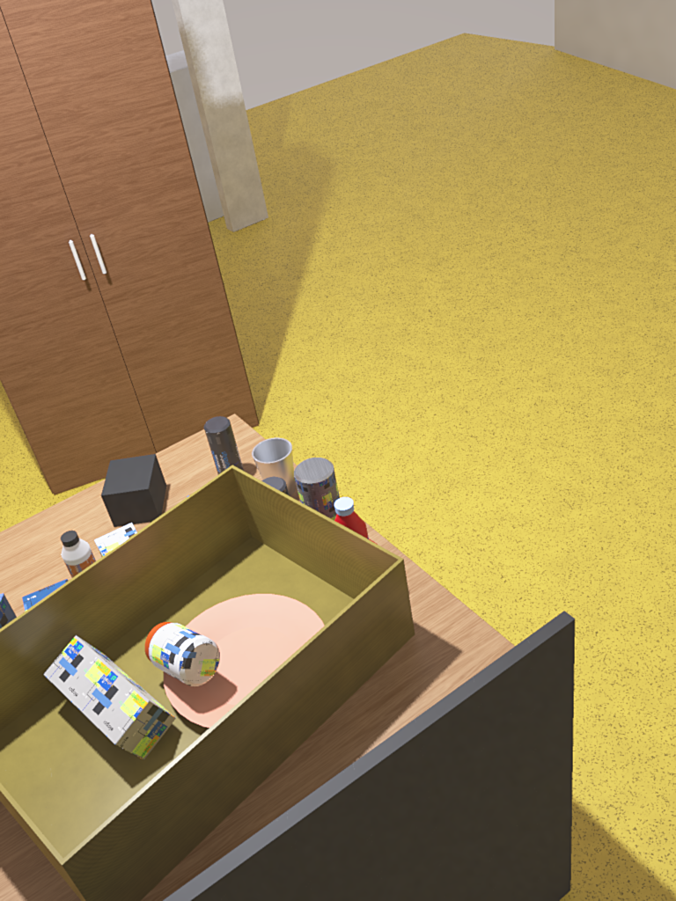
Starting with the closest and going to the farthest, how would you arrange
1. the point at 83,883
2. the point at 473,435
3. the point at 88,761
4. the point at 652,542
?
the point at 83,883
the point at 88,761
the point at 652,542
the point at 473,435

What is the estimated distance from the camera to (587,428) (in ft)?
9.022

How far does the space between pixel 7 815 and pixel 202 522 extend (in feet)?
1.771

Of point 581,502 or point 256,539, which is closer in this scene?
point 256,539

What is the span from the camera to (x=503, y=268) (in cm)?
366.2

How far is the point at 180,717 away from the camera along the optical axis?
1352 mm

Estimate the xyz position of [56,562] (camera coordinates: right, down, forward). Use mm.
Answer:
(-536, 214, 1685)

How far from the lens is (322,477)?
1591 millimetres

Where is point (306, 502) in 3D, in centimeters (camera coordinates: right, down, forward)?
(-5.7, 9.6, 162.4)

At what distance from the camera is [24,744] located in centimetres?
135.6

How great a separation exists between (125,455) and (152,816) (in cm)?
191.8

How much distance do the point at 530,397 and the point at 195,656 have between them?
6.164 ft

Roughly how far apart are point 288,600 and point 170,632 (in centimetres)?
21.5

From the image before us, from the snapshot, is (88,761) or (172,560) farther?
(172,560)

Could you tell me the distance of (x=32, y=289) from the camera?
2.507 metres

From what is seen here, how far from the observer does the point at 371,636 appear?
1321mm

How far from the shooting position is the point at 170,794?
1.107m
